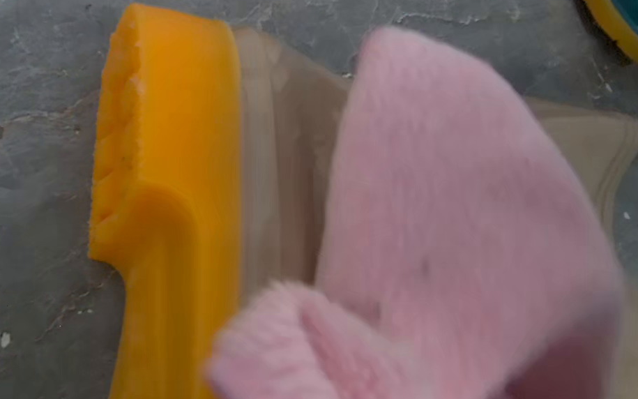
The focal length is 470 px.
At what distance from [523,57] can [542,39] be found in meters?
0.024

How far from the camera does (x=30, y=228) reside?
0.136 meters

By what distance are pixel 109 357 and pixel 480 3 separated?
266mm

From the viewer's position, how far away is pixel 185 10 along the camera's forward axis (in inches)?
7.35

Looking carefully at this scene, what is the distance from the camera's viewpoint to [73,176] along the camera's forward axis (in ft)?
0.483

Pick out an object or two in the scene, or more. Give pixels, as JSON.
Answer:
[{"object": "beige boot", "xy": [284, 155]}, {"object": "pink cloth", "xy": [448, 211]}]

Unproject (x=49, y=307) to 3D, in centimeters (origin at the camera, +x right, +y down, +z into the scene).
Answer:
(-8.6, 3.3, 13.5)

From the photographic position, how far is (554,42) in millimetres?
325

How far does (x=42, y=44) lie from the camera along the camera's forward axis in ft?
0.493

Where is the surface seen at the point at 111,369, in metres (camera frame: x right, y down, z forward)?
(-0.068, 0.052, 0.142)

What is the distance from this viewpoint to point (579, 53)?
33.7cm

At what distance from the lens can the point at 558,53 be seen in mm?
324

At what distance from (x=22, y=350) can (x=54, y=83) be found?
8.6 cm

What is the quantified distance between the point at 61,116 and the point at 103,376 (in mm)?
84

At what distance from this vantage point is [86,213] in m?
0.147
